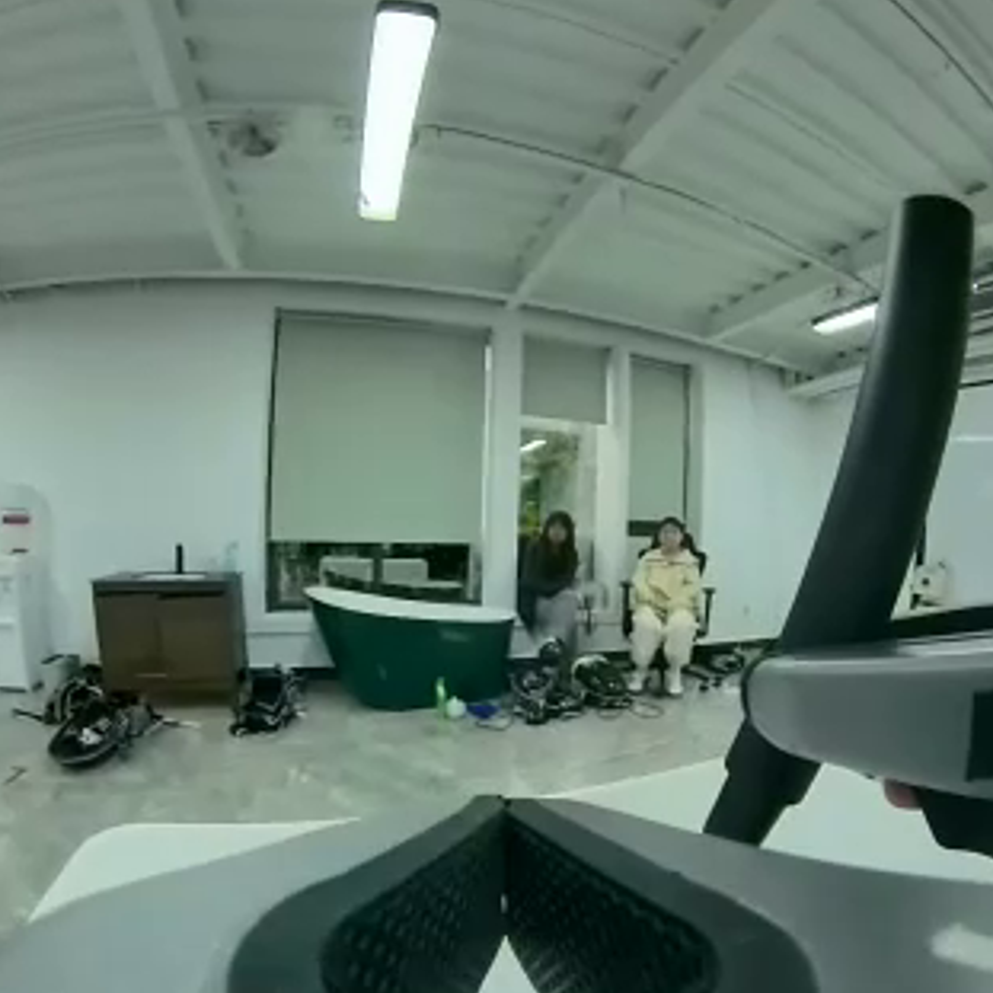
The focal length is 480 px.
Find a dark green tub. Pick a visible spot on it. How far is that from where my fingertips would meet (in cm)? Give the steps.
Where the fingertips would meet: pixel (529, 788), depth ≈ 11.0 cm
Dark green tub: pixel (410, 640), depth ≈ 250.3 cm
Forward = object depth - fingertip depth = 250.3 - 11.0 = 239.3 cm
Right of the fingertips ≈ -46.3 cm
Down from the fingertips ≈ 33.3 cm
Straight-line distance = √(forward² + right² + down²) = √(239.3² + (-46.3)² + 33.3²) = 246.0 cm
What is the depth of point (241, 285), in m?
2.677
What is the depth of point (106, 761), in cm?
166.0
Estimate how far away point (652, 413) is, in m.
3.704
